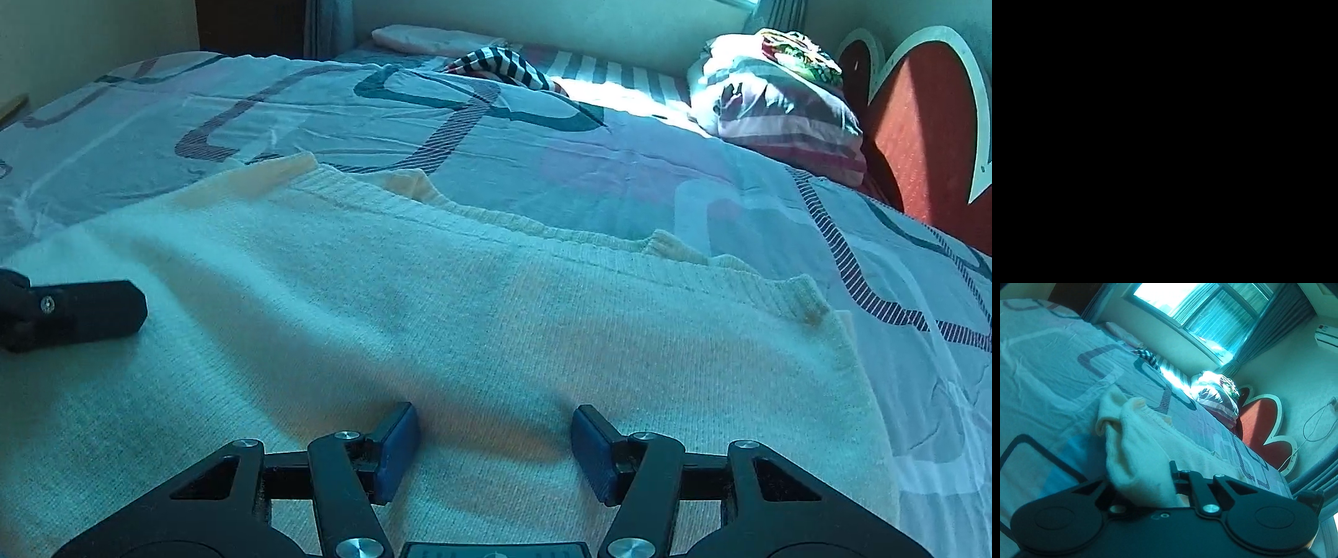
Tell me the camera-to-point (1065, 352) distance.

10.5 inches

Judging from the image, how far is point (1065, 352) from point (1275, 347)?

93.7 inches

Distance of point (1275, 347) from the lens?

62.2 inches

